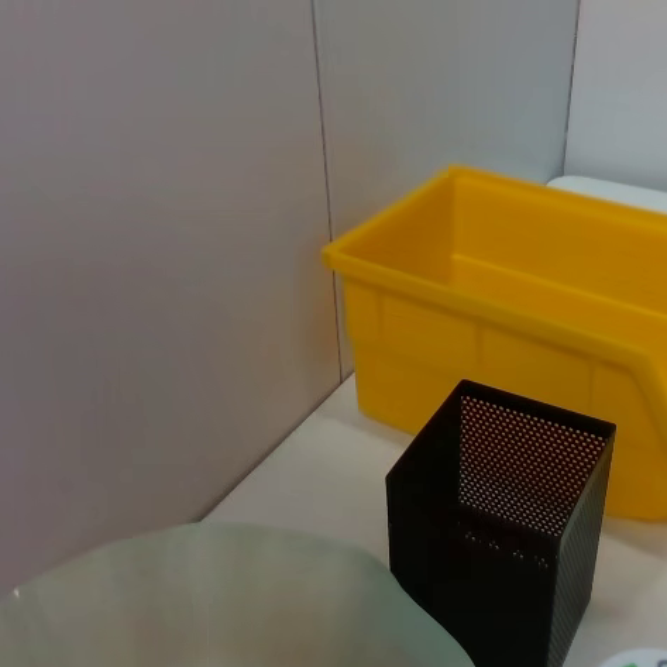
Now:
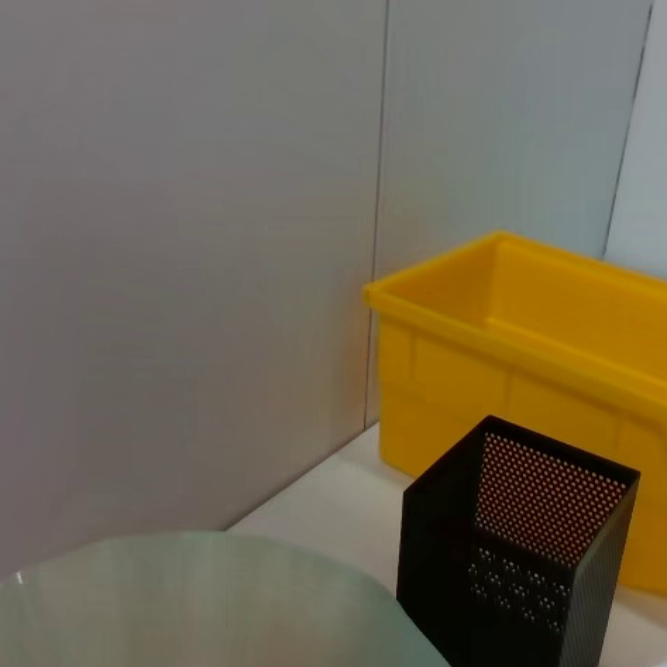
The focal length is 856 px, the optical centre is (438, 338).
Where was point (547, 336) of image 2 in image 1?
[514, 269]
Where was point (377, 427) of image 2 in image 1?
[353, 380]
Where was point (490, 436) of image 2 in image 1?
[465, 399]
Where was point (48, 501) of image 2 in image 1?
[32, 517]
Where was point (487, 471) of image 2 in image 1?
[467, 436]
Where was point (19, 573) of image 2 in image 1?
[16, 589]
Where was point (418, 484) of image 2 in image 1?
[399, 467]
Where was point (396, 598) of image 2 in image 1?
[390, 570]
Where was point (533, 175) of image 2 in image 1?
[484, 95]
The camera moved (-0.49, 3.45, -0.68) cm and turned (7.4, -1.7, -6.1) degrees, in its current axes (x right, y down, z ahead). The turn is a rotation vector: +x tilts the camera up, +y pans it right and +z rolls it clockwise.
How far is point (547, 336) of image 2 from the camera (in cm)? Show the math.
Same point in image 1: (514, 269)
Lens distortion: small
With the camera's turn undone = (514, 269) rotated by (-7.4, 1.7, 6.1) degrees = (541, 389)
Parallax in y = 389 − 336 = 53 px
Pixels from centre = 389 − 338 = 51 px
Depth = (focal length × move down − pixels from centre × move ahead) ÷ parallax = (856 × 3.45 − 51 × (-0.68)) ÷ 53 = (2953.2 − (-34.68)) ÷ 53 = 2987.88 ÷ 53 = 56.4 cm
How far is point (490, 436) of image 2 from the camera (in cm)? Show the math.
Same point in image 1: (465, 399)
Lens distortion: small
With the camera's turn undone = (465, 399) rotated by (-7.4, 1.7, 6.1) degrees = (478, 516)
Parallax in y = 516 − 436 = 80 px
Pixels from centre = 516 − 338 = 178 px
Depth = (focal length × move down − pixels from centre × move ahead) ÷ parallax = (856 × 3.45 − 178 × (-0.68)) ÷ 80 = (2953.2 − (-121.04)) ÷ 80 = 3074.24 ÷ 80 = 38.4 cm
